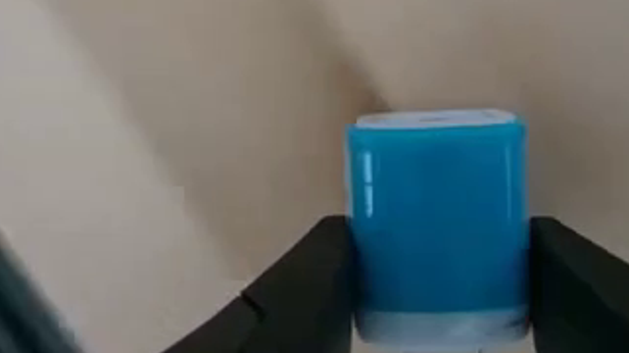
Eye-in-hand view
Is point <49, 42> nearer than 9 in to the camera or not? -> yes
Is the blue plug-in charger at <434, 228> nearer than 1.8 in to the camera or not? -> no
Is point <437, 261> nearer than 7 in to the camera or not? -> yes
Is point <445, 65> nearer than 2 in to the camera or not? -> no
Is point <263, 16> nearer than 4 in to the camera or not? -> no
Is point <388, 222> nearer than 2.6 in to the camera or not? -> no
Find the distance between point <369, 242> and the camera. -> around 3.8 in
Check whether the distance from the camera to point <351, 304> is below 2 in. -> no
